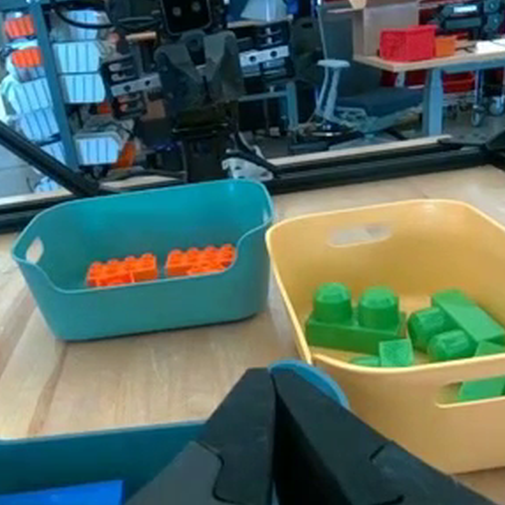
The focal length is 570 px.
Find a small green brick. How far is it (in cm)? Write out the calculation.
Location: (451, 345)
Edges: (427, 348), (474, 342)
Size in the image = √((474 - 427)² + (348 - 342)²) = 47 px
Actual size ≈ 2.6 cm
Depth = focal length × actual size / size in the image = 570 × 2.6 / 47 = 31.5 cm
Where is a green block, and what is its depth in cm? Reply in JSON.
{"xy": [451, 301], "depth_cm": 36.1}
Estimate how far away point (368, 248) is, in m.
0.416
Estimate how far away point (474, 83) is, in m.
4.307
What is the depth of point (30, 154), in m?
0.682
